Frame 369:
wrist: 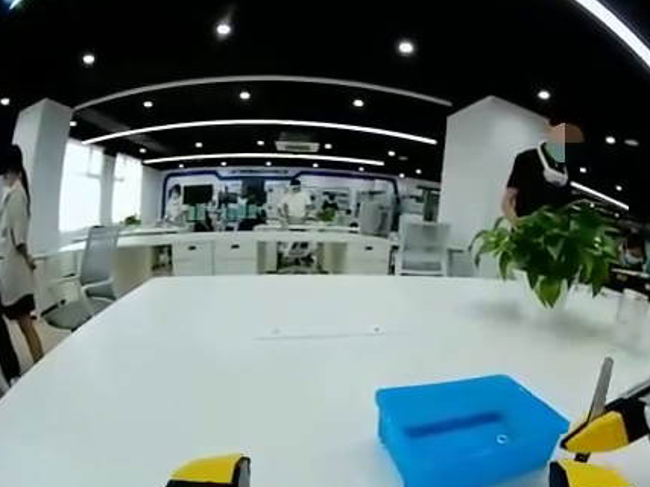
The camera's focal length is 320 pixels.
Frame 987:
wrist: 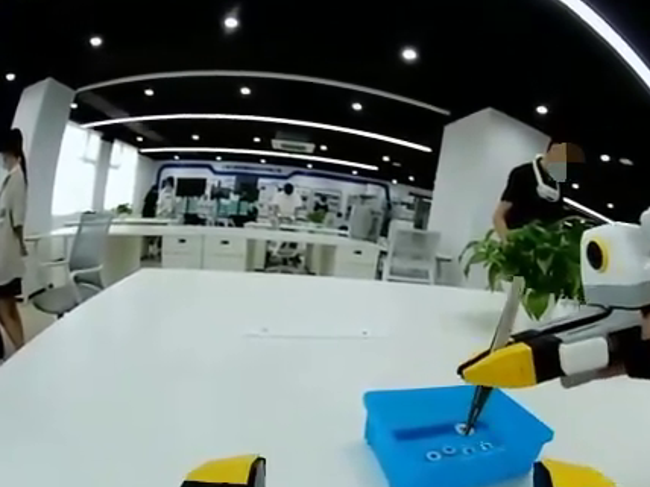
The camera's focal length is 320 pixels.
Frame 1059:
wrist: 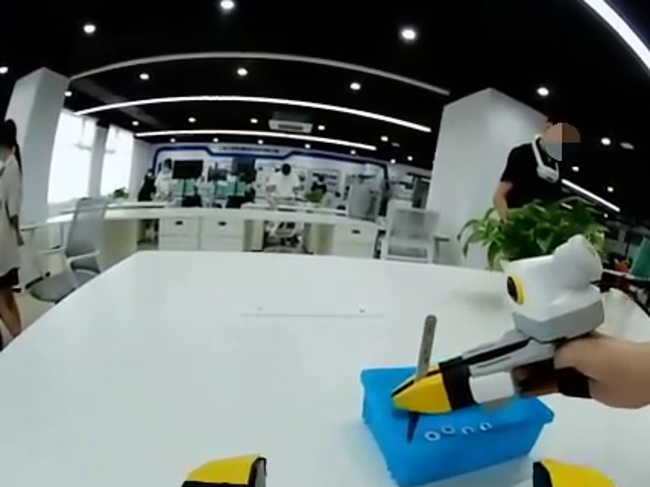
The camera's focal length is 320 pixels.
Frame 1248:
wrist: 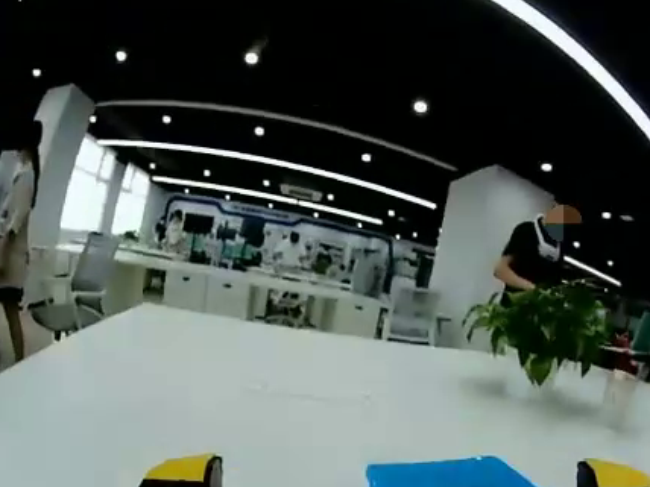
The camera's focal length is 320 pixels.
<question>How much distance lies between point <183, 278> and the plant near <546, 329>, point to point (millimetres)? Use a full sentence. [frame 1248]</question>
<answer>The segment joining point <183, 278> and the plant near <546, 329> has a length of 2612 mm.</answer>
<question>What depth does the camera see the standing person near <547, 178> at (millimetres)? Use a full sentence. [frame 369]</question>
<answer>The camera is separated from the standing person near <547, 178> by 1346 mm.</answer>
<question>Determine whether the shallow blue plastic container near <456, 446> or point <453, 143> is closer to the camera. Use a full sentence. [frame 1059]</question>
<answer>Out of the shallow blue plastic container near <456, 446> and point <453, 143>, closest to the camera is the shallow blue plastic container near <456, 446>.</answer>
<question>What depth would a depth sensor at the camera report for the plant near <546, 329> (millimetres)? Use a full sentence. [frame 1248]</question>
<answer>The plant near <546, 329> lies at roughly 563 mm from the camera.</answer>
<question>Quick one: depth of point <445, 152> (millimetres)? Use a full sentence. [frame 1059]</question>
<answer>Point <445, 152> appears at a camera distance of 3536 mm.</answer>
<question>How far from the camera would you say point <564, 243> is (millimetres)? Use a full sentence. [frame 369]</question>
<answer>The camera sees point <564, 243> at a depth of 577 mm.</answer>
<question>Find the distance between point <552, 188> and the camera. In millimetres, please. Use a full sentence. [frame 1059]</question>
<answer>Point <552, 188> is at a depth of 1359 mm.</answer>
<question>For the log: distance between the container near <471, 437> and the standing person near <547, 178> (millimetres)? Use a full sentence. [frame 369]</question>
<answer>Going straight from the container near <471, 437> to the standing person near <547, 178> covers 1563 mm.</answer>
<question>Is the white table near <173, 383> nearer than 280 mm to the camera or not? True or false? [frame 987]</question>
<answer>false</answer>
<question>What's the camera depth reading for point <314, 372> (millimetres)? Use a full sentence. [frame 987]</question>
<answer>The distance from the camera to point <314, 372> comes out to 440 mm.</answer>
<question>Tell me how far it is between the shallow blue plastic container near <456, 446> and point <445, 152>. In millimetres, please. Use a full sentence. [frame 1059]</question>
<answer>Between the shallow blue plastic container near <456, 446> and point <445, 152>, the distance is 3803 mm.</answer>
